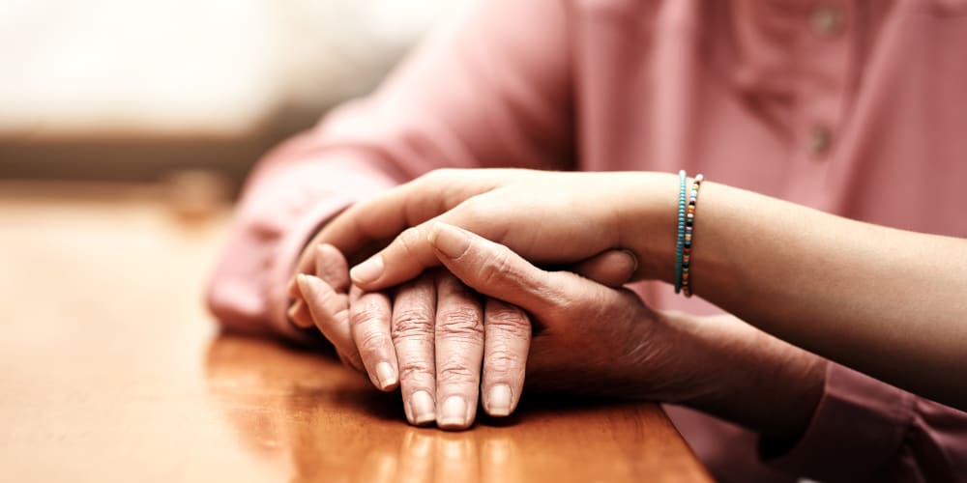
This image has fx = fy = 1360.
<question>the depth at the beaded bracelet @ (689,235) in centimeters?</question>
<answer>61.9 centimeters.</answer>
